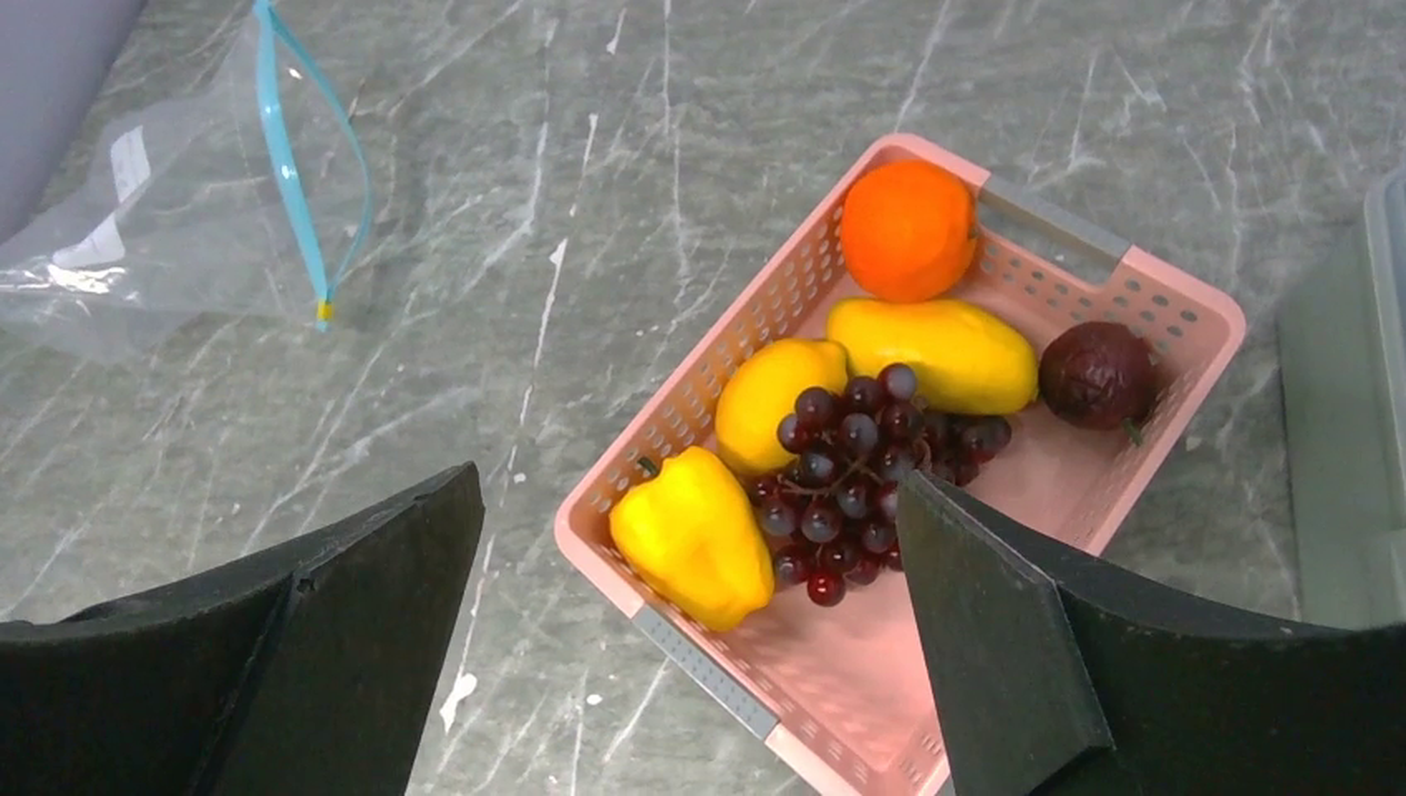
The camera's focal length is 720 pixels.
1. For a two-finger grasp, how wide is the food located at (685, 534)? (in cm) Format: JSON
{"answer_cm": 6.5}
2. So how long's the food located at (685, 534)? (in cm) Format: JSON
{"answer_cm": 9.7}
3. Which has more distance from the camera: the bag located at (213, 223) or the pink basket located at (818, 675)? Format: JSON
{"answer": "bag"}
